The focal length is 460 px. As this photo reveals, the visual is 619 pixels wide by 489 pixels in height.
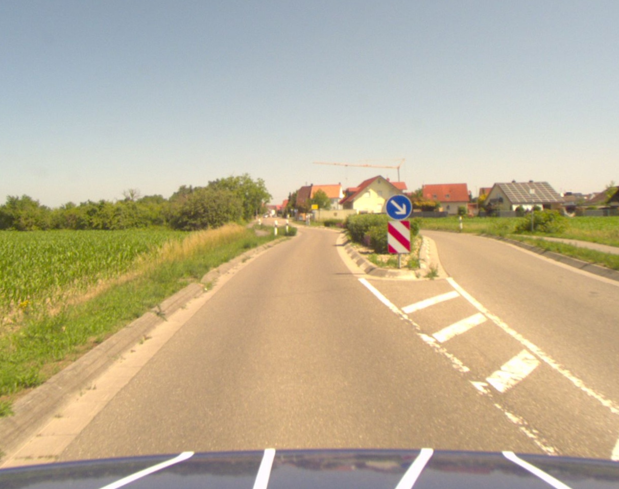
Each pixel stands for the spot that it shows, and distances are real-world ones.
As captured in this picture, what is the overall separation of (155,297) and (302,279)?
417 cm

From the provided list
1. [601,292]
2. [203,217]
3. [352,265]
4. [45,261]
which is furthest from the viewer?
[203,217]

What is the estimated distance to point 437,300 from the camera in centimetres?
868

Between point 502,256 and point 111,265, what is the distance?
1348cm

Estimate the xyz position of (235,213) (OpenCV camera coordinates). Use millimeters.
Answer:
(-11263, -4665, 68235)

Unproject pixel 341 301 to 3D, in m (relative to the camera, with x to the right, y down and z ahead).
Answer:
(0.54, 1.03, 8.73)

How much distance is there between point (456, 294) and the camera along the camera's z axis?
9.33m

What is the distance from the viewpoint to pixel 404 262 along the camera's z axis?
1341 cm

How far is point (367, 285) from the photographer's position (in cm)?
1045

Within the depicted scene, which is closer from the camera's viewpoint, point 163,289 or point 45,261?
point 163,289

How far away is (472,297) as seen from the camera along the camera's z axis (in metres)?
9.01

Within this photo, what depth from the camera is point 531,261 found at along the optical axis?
15.4m

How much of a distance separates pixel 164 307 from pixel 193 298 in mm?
1226

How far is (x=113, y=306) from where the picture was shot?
26.6 feet

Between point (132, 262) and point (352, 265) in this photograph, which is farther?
point (132, 262)

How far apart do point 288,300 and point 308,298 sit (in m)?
0.38

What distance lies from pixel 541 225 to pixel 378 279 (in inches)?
1034

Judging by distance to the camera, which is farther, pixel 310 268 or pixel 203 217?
pixel 203 217

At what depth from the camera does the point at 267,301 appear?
8.99 metres

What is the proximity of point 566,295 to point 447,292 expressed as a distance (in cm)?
217

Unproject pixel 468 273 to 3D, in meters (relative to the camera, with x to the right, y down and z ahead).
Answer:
(4.01, 0.71, 12.42)

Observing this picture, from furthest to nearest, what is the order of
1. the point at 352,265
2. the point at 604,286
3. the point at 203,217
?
the point at 203,217, the point at 352,265, the point at 604,286

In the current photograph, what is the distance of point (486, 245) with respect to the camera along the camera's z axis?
21.9 metres
